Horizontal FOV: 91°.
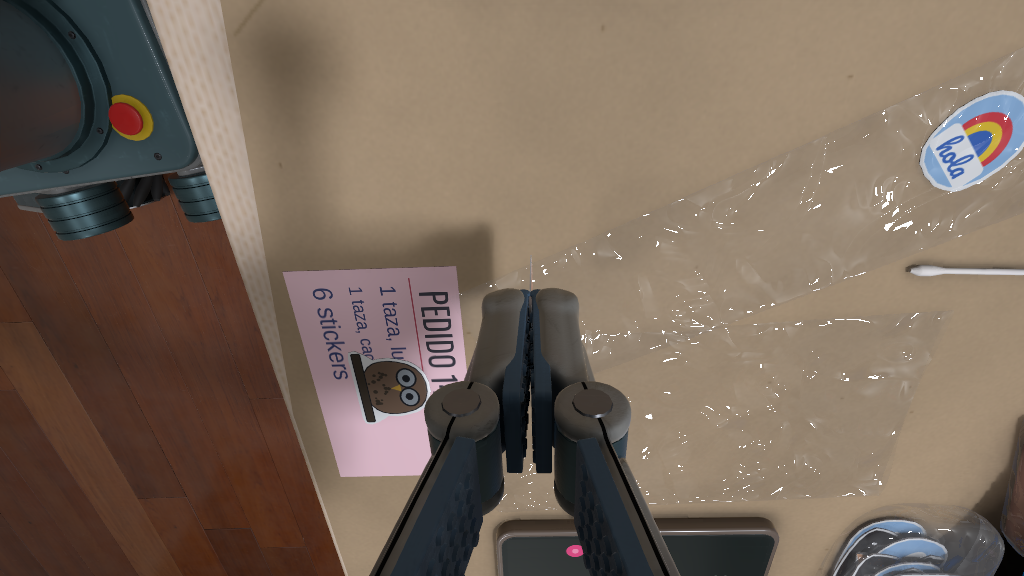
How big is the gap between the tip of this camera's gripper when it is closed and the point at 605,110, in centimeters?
10.3

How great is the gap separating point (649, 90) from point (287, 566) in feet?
5.944

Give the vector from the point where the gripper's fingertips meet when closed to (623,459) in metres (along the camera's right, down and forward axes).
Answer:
(0.016, 0.015, -0.038)

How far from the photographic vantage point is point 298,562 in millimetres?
1543

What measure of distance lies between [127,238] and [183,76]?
108.8 centimetres

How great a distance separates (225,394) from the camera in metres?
1.234

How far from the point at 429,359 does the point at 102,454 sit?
1562 millimetres

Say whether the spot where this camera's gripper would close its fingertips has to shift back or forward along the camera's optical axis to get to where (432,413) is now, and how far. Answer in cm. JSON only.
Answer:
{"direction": "back", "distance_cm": 3.7}

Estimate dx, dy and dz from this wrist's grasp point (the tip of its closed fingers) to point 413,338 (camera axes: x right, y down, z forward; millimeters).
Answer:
(-51, 6, 101)

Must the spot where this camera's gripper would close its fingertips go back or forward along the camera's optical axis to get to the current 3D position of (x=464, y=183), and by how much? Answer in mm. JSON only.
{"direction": "forward", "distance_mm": 66}

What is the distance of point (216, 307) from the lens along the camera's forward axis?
111.7 centimetres

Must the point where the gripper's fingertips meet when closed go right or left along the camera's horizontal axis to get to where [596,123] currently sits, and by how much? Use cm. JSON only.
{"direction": "right", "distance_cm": 2.7}

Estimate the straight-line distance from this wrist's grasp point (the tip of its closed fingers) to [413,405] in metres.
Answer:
0.138

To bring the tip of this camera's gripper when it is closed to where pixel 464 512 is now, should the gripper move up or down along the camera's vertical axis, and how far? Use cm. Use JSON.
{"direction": "down", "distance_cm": 2.2}

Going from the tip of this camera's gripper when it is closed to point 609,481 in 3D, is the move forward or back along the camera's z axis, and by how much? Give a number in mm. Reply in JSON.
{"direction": "back", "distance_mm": 51}

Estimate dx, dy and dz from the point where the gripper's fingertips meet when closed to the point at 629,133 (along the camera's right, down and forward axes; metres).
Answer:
(0.040, -0.076, 0.057)

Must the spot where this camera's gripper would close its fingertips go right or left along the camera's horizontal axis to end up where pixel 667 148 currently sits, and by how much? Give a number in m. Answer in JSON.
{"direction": "right", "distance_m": 0.055}

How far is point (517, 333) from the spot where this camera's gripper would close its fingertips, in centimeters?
1.5

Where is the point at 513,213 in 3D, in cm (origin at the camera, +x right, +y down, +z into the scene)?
(0.1, -3.1, 20.7)

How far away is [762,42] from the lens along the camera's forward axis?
0.177 meters
